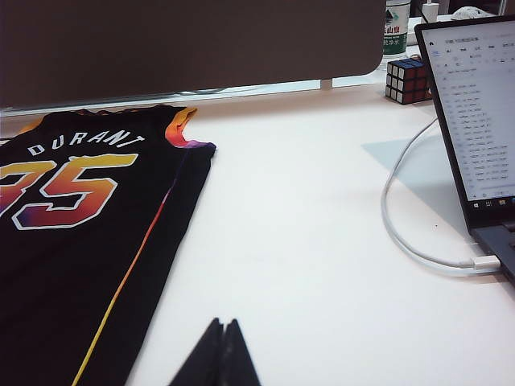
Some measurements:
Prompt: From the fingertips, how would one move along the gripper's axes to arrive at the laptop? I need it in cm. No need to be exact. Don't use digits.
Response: right by twenty centimetres, up by one centimetre and forward by thirty-two centimetres

